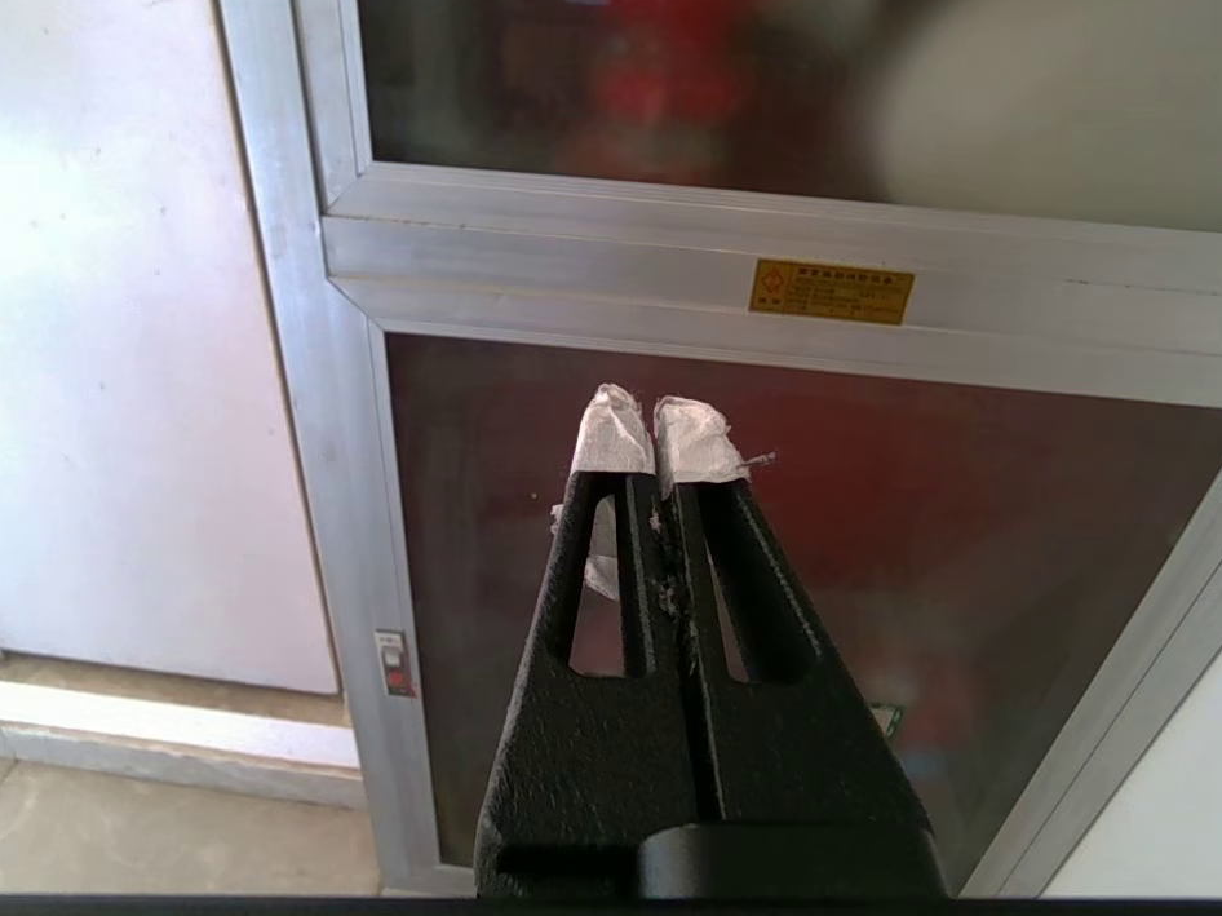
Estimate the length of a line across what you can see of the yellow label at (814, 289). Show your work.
Actual size ≈ 9.3 cm
Opposite edges: (754, 284), (907, 298)
Apparent size = √((907 - 754)² + (298 - 284)²) = 154 px
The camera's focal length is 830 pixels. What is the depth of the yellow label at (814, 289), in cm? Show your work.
Depth = focal length × actual size / apparent size = 830 × 9.3 / 154 = 50.1 cm
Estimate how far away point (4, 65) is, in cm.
70.1
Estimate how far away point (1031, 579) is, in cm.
61.4
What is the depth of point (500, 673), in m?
0.747
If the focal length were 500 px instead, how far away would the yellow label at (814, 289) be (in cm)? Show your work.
Depth = focal length × actual size / apparent size = 500 × 9.3 / 154 = 30.2 cm
